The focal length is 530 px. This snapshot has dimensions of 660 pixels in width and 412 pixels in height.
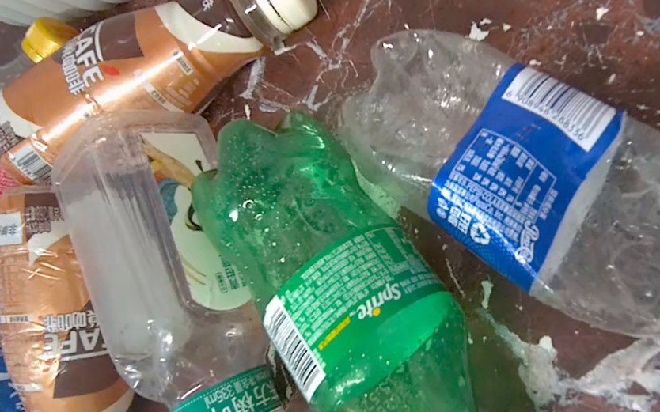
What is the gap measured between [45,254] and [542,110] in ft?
0.75

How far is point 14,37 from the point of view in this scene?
1.395 feet

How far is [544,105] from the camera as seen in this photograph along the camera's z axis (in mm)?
159

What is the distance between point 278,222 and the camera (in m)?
0.19

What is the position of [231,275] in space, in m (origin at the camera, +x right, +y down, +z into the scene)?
(-0.038, 0.027, 0.234)

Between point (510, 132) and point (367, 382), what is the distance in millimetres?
85

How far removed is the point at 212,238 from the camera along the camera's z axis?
22.5cm

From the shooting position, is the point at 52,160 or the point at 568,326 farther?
the point at 52,160

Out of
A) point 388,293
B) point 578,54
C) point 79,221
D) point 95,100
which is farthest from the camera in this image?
point 95,100

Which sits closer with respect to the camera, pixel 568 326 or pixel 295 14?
pixel 568 326

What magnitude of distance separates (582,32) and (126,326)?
0.679 feet

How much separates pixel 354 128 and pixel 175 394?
123 mm

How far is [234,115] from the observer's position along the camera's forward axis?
29.4cm

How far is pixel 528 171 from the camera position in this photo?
0.510 ft

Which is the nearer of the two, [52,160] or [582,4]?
[582,4]

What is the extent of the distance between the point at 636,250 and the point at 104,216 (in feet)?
0.66

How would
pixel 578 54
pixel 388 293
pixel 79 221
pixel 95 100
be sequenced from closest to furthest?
pixel 388 293, pixel 578 54, pixel 79 221, pixel 95 100

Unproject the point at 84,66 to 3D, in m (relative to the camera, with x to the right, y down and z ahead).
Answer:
(-0.104, -0.057, 0.266)

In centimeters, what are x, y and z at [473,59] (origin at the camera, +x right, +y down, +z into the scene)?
(4.9, -4.6, 17.5)

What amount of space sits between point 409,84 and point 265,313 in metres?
0.09

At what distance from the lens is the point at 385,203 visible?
23.3 cm

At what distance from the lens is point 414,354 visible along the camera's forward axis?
0.544ft

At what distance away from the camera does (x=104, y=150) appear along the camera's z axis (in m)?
0.24
